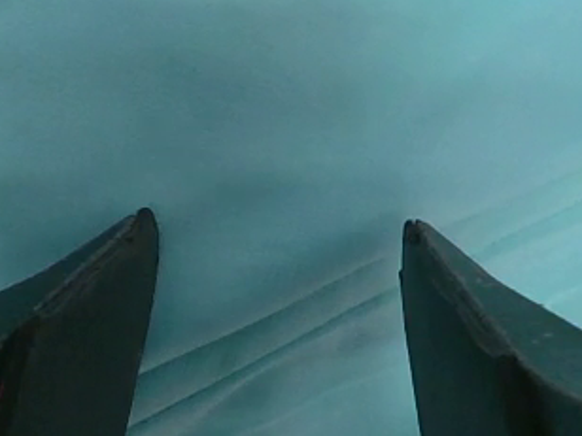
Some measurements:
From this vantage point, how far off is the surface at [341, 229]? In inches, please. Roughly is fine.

7 inches

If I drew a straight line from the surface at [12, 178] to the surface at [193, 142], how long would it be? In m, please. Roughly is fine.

0.04 meters

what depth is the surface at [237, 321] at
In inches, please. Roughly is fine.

7 inches

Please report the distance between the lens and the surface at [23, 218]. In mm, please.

145 millimeters

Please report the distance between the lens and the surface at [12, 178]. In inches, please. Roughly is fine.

6 inches

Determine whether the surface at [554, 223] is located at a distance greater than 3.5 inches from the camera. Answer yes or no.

yes

